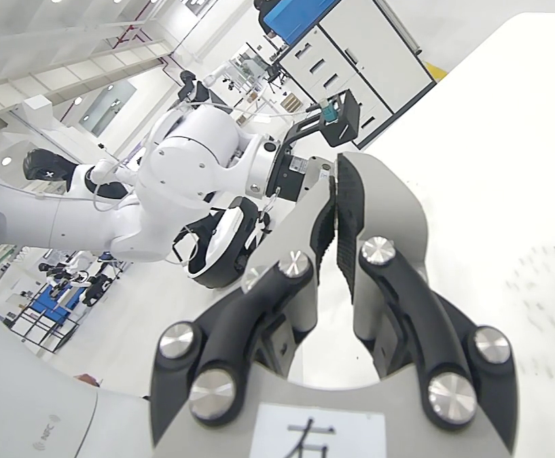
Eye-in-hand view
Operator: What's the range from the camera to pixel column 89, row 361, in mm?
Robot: 4415 millimetres, roughly.
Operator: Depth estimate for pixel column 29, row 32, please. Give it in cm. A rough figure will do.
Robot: About 421 centimetres.
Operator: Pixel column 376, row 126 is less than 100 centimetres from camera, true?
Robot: Nope.
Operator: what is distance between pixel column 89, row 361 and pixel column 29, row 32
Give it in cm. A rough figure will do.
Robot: Best guess: 438 centimetres.
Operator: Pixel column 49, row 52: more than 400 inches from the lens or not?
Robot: Nope.
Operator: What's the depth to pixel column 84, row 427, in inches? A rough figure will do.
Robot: It's about 17 inches away.
